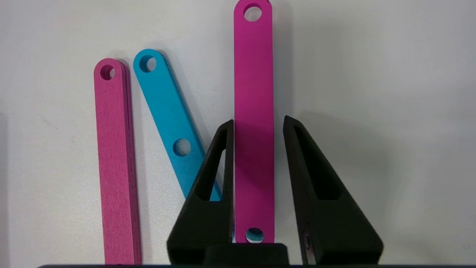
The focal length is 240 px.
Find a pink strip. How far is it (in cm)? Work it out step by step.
Position in the image: (115, 164)
Opposite edges: (98, 162), (135, 160)
Size in pixels = sqrt((135 - 98)**2 + (162 - 160)**2) = 37 px
True size ~ 2.0 cm
Depth = focal length * true size / size in pixels = 240 * 2.0 / 37 = 13.0 cm
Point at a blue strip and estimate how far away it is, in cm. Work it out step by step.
Position in the image: (167, 123)
Opposite edges: (156, 127), (189, 114)
Size in pixels = sqrt((189 - 156)**2 + (127 - 114)**2) = 35 px
True size ~ 1.9 cm
Depth = focal length * true size / size in pixels = 240 * 1.9 / 35 = 13.0 cm
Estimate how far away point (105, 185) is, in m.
0.135
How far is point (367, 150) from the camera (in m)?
0.126
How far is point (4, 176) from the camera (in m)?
0.151
